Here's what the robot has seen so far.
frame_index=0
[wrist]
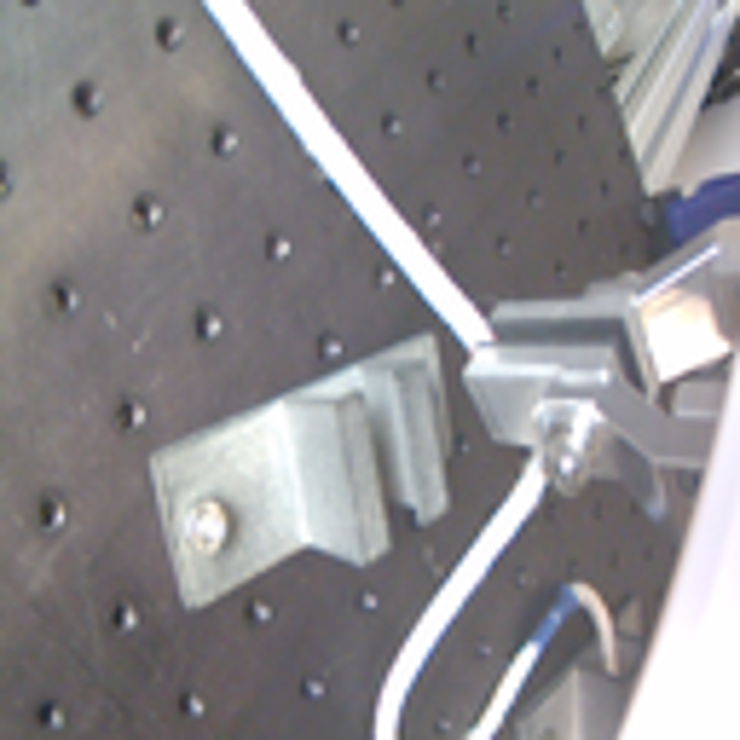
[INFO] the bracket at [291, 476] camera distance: 0.153 metres
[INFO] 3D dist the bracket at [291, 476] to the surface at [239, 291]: 0.037 metres
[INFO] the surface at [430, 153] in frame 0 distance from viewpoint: 0.187 metres
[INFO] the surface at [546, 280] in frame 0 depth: 0.223 metres
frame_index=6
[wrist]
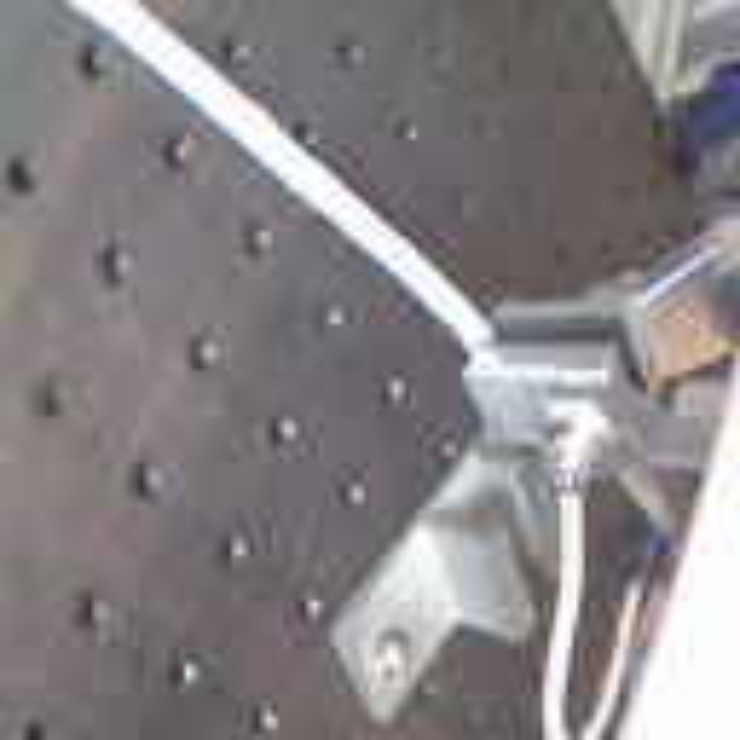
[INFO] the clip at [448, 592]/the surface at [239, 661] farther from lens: the clip at [448, 592]
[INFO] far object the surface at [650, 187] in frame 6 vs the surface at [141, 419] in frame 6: the surface at [650, 187] in frame 6
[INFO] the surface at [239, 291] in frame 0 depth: 0.148 metres
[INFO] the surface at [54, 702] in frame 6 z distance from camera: 0.111 metres
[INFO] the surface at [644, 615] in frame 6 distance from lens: 0.246 metres
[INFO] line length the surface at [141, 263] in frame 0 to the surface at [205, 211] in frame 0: 0.019 metres
